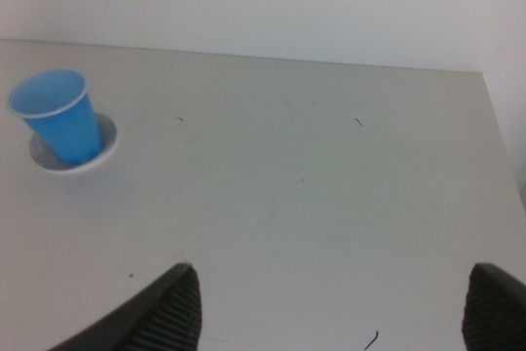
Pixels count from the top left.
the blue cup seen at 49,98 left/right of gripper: left
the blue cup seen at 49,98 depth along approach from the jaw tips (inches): 12
